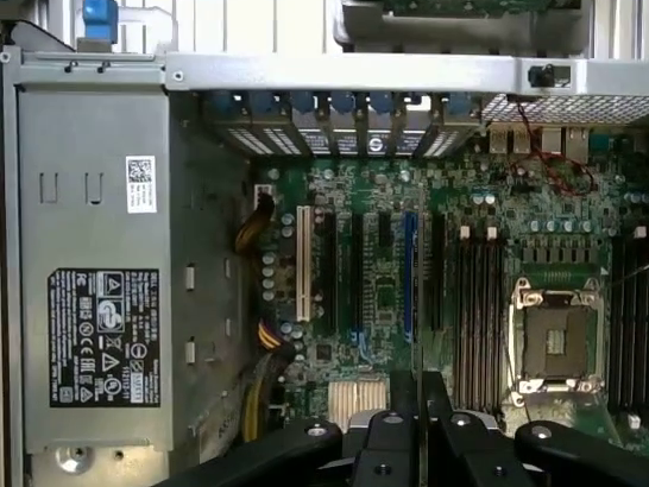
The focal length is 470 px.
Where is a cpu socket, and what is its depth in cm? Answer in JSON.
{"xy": [555, 326], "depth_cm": 36.9}
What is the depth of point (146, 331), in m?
0.215
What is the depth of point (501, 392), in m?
0.370
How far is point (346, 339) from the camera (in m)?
0.366
